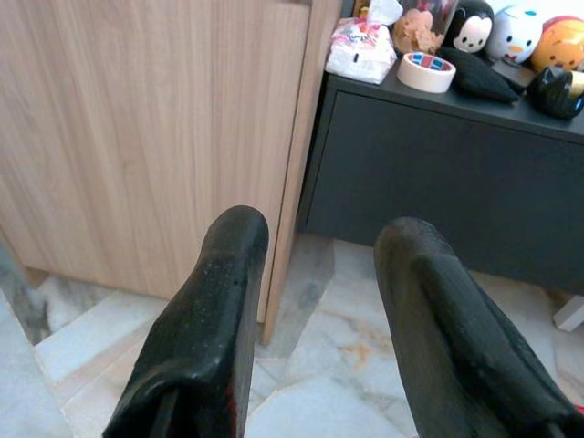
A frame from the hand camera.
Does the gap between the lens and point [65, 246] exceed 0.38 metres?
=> yes
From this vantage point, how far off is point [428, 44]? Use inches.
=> 28.6 inches
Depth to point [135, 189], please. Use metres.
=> 0.599 metres
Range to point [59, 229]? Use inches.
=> 27.9 inches
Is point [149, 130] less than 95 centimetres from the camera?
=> yes
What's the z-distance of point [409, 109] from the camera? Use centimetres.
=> 60.6 centimetres
